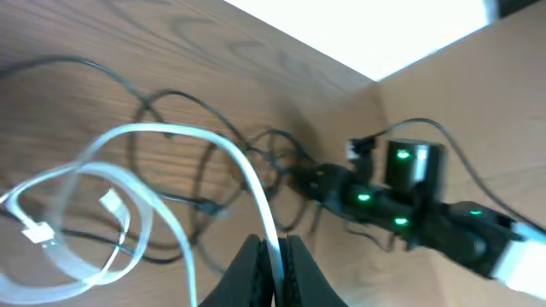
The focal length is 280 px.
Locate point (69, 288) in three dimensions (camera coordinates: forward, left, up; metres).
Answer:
(0.228, 0.171, -0.112)

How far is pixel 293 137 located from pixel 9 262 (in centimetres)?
41.7

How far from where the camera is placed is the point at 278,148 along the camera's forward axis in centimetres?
48.9

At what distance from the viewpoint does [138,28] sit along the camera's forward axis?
358 millimetres

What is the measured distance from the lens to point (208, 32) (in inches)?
17.86

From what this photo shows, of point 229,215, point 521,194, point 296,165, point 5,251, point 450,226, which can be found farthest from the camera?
point 521,194

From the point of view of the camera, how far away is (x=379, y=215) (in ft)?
1.179

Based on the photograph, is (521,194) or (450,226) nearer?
(450,226)

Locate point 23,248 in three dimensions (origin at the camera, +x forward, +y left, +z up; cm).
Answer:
(21.6, 19.9, -7.5)

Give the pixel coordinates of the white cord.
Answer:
(165,128)

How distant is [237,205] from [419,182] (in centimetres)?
23.3

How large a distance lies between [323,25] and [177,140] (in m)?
0.486

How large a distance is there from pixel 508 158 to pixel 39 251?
94.3cm

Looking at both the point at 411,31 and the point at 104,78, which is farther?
the point at 411,31

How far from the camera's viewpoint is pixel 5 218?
214 mm

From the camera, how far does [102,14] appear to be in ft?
1.076

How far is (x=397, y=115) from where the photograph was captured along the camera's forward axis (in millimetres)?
945

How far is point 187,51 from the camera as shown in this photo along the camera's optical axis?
1.332ft
